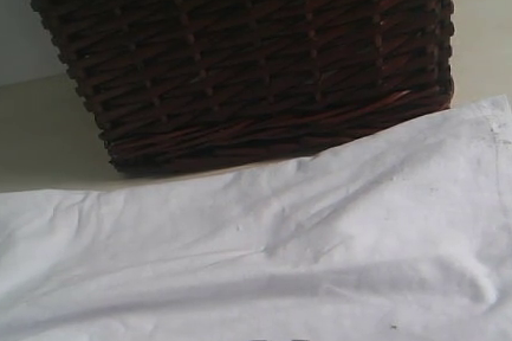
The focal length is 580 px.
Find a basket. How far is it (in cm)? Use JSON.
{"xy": [256, 57], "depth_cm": 40.9}
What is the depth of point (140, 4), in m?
0.386
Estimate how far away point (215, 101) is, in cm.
43.5
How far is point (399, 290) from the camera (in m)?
0.333
